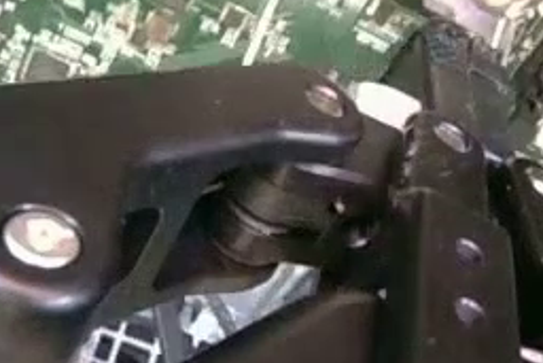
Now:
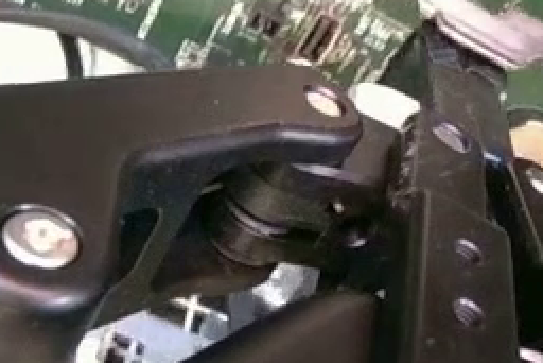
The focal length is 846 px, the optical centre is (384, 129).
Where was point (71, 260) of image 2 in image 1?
on the gripper
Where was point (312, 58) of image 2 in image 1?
hidden
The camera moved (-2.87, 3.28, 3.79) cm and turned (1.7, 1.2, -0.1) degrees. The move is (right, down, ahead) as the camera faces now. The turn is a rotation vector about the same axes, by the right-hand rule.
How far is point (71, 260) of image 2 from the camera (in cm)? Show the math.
Same point in image 1: it moves with the camera, so can't triangulate
Depth by eye ≈ 6.9 cm
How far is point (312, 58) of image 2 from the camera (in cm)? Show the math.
Same point in image 1: hidden, so can't triangulate
Depth by eye ≈ 21.4 cm
